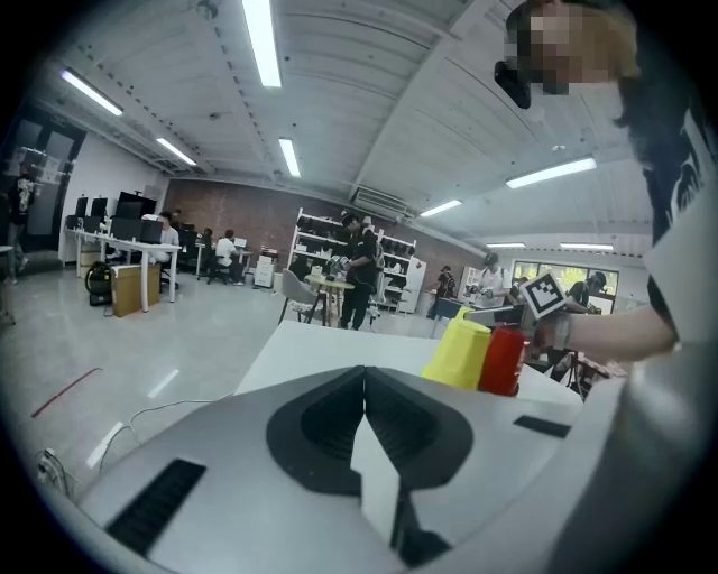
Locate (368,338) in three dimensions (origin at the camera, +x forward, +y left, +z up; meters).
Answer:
(0.478, -0.020, -0.151)

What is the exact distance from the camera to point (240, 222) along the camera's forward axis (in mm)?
3746

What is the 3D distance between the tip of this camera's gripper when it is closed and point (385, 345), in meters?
0.362

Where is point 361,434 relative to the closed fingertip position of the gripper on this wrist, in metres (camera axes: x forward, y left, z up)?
(0.056, 0.008, -0.127)

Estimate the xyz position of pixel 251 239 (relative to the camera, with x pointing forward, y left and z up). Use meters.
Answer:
(3.886, 2.844, 1.208)

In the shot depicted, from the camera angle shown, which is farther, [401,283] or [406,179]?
[401,283]

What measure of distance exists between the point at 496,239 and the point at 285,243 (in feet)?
19.315

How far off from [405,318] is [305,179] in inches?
167.83

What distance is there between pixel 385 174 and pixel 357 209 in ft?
4.984

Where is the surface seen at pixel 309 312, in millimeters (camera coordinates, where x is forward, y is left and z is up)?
(1594, 508, -257)

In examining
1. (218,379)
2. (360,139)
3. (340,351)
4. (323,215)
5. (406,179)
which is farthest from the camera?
(323,215)

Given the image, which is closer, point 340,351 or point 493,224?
point 340,351

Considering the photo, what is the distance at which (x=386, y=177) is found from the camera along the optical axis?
3103 mm

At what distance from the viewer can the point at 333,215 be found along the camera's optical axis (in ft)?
14.266

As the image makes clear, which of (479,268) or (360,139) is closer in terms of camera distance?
(360,139)

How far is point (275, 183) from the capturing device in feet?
12.263

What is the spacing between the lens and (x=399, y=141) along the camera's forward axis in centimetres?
200.1

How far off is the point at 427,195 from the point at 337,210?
7.694 feet

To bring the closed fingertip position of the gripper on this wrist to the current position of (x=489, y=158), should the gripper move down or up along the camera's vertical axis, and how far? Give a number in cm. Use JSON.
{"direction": "up", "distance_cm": 185.8}

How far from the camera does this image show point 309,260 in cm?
390.7

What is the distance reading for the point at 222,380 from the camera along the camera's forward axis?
0.923 metres

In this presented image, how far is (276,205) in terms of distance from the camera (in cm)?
394.0

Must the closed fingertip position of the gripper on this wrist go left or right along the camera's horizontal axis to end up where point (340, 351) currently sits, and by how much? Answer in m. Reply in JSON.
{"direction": "left", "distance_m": 0.055}

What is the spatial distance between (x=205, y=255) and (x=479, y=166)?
212.42 inches

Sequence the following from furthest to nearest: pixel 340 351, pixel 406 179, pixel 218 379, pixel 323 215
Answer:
pixel 323 215 > pixel 406 179 > pixel 218 379 > pixel 340 351

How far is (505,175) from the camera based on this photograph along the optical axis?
74.52 inches

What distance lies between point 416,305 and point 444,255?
1719 mm
